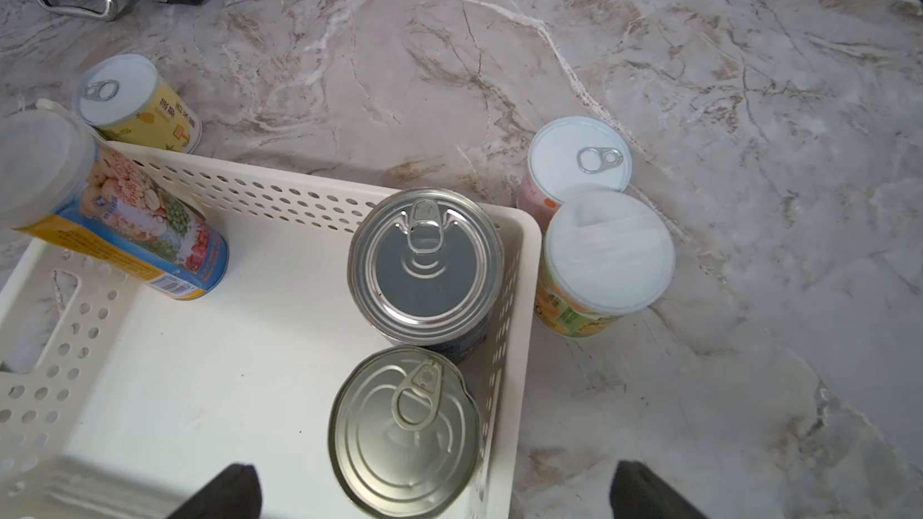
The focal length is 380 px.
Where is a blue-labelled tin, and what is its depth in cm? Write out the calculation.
Pixel: (425, 260)
Edges: (398, 340), (455, 194)
Span in the image = √((455 - 398)² + (340 - 194)²) = 157 px
Real span ≈ 8.3 cm
Depth = focal length · real span / span in the image = 380 · 8.3 / 157 = 20.1 cm
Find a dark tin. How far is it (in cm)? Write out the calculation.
Pixel: (402, 434)
Edges: (329, 434), (479, 434)
Span in the image = 479 - 329 = 150 px
Real span ≈ 7.3 cm
Depth = focal length · real span / span in the image = 380 · 7.3 / 150 = 18.5 cm
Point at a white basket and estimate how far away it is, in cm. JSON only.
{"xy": [513, 341], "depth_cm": 21.6}
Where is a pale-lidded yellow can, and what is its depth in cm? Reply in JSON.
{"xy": [100, 206], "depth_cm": 21.7}
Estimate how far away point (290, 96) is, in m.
0.395
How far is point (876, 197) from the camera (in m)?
0.321
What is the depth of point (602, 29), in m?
0.402
